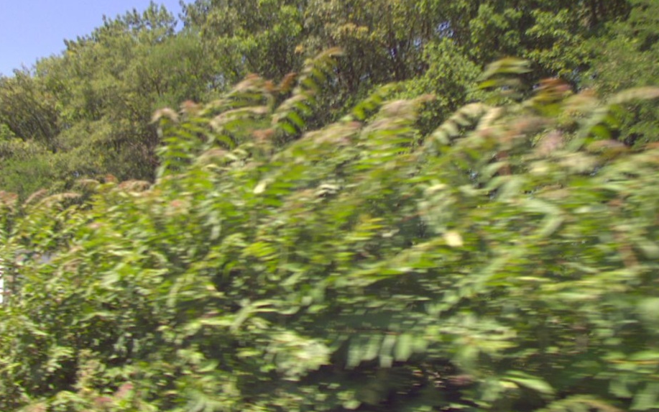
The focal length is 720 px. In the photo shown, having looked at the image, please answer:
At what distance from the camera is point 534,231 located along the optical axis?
2.63 metres

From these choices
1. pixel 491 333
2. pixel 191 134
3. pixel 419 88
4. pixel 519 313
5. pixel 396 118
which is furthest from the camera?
pixel 191 134

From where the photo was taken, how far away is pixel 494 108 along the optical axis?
309 centimetres

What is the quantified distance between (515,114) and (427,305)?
73cm

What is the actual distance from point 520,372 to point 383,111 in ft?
3.87

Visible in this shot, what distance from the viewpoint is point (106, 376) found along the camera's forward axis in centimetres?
1651

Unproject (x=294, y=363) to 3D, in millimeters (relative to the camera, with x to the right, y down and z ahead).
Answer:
(-146, 623, 2900)

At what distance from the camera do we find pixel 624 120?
32.1m

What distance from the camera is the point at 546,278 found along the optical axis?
2409 millimetres

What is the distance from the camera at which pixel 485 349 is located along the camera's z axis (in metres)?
2.47

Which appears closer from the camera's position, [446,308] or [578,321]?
[578,321]

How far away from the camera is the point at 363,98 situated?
3.60 m

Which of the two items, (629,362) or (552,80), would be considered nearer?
(629,362)

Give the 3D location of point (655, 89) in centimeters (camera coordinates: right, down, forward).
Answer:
(101, -35, 251)

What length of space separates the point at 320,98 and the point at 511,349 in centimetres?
177

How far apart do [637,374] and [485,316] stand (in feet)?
2.13

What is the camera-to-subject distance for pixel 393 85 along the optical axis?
144 inches

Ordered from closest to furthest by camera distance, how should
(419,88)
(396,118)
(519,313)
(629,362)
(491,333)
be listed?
(491,333)
(629,362)
(519,313)
(396,118)
(419,88)

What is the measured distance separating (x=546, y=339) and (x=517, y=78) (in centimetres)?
96

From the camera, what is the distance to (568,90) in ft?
8.67

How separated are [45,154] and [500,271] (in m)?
52.9

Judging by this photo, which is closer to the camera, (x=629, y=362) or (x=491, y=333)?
(x=491, y=333)

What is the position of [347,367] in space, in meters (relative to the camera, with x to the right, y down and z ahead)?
(0.07, 0.63, 2.88)
